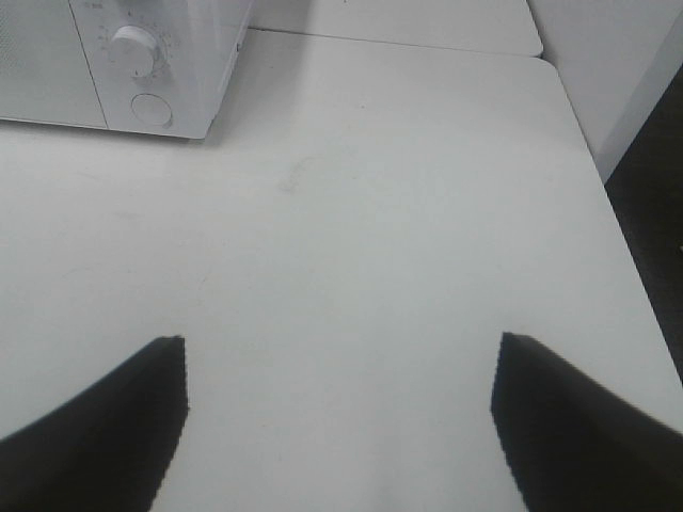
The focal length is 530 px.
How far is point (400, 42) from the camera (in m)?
0.682
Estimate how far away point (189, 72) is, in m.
0.446
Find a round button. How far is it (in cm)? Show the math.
Position in the image: (153, 111)
Edge pixels: (132, 109), (171, 109)
Span in the image = 171 - 132 = 39 px
Real span ≈ 3.4 cm
Distance from the camera = focal length · real span / span in the image = 530 · 3.4 / 39 = 46.2 cm
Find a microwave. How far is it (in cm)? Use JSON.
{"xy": [143, 66], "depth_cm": 42.7}
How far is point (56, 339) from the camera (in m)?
0.365
